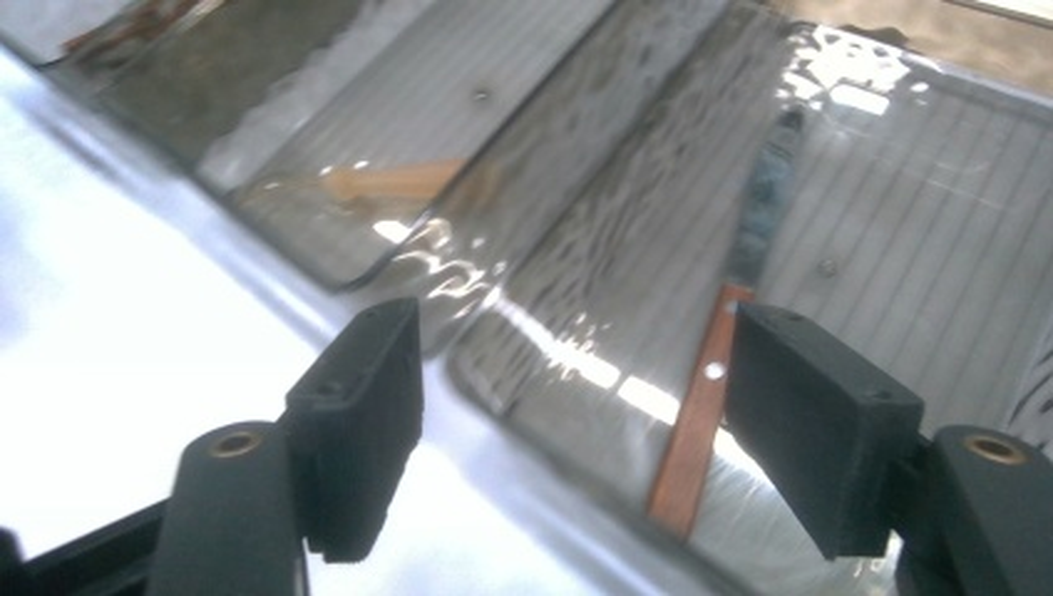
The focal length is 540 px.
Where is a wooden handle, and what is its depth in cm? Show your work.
Location: (679, 485)
Endpoints: (667, 526), (732, 284)
Size in pixels = sqrt((732 - 667)**2 + (526 - 284)**2) = 251 px
True size ~ 9.7 cm
Distance from the camera = focal length * true size / size in pixels = 540 * 9.7 / 251 = 20.9 cm
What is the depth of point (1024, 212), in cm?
22.0
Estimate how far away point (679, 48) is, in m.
0.26
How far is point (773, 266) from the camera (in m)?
0.22
